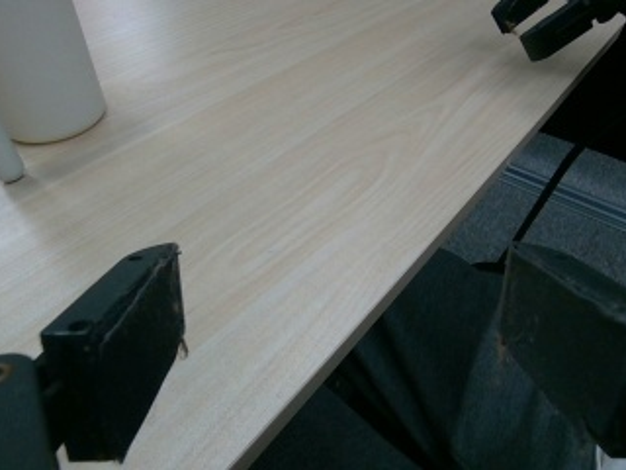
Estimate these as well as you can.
What is the depth separation between the spot at pixel 601,359 and the spot at pixel 452,100, the farther of the two?
A: 25.3cm
B: 6.2cm
C: 12.6cm
-> A: 25.3cm
Distance to the cup at 42,67 exceeds distance to the spot at pixel 208,435 by how much?
A: 6.3cm
B: 9.1cm
-> B: 9.1cm
Along the viewing direction, how far away is the spot at pixel 448,134?
A: 60.2cm
B: 29.0cm
C: 41.8cm
D: 20.1cm
-> B: 29.0cm
